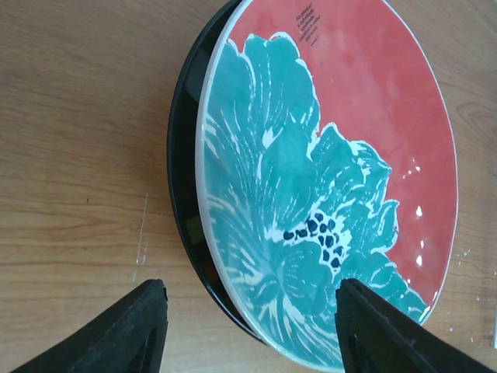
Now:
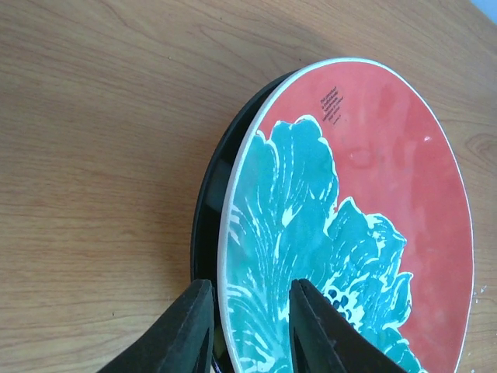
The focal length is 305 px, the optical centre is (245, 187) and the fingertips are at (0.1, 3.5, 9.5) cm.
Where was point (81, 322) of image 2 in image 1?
[54, 201]
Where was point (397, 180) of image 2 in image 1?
[380, 108]
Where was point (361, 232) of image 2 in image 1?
[345, 159]
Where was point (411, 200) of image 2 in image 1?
[394, 128]
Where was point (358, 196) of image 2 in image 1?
[340, 122]
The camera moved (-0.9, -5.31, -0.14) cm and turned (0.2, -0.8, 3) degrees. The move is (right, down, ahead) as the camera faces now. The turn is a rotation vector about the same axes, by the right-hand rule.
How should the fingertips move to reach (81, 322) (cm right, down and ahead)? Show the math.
Same point in image 1: (54, 201)
Lens distortion: small
Without the rotation = (54, 201) rotated by (-0.2, 0.8, -3) degrees = (61, 212)
Shift in y = 212 - 322 = -110 px
Pixels from centre = 212 - 187 = 25 px
Depth = (focal length · move down - pixels from centre · move ahead) / shift = (305 · (-5.31) - 25 · (-0.14)) / (-110) = (-1619.55 - (-3.5)) / (-110) = -1616.05 / (-110) = 14.7 cm
Right of the camera = (x - centre x) · depth / focal length = (81 - 245) · 14.7 / 305 = -7.9 cm
Down from the camera = (y - centre y) · depth / focal length = (322 - 187) · 14.7 / 305 = 6.5 cm
Offset = (right, down, depth) - fingertips = (-7.9, 6.5, 14.7) - (0.1, 3.5, 9.5) = (-8.0, 3.0, 5.2) cm
Would closing now pinch that exact spot? no
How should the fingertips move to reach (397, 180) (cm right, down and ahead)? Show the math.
Same point in image 1: (380, 108)
Lens distortion: small
Without the rotation = (380, 108) rotated by (-0.2, 0.8, -3) degrees = (381, 102)
Shift in y = 102 - 180 = -78 px
Pixels from centre = 102 - 187 = -85 px
Depth = (focal length · move down - pixels from centre · move ahead) / shift = (305 · (-5.31) - (-85) · (-0.14)) / (-78) = (-1619.55 - 11.9) / (-78) = -1631.45 / (-78) = 20.9 cm
Right of the camera = (x - centre x) · depth / focal length = (397 - 245) · 20.9 / 305 = 10.4 cm
Down from the camera = (y - centre y) · depth / focal length = (180 - 187) · 20.9 / 305 = -0.5 cm
Offset = (right, down, depth) - fingertips = (10.4, -0.5, 20.9) - (0.1, 3.5, 9.5) = (10.3, -4.0, 11.4) cm
Would closing now pinch that exact spot? no
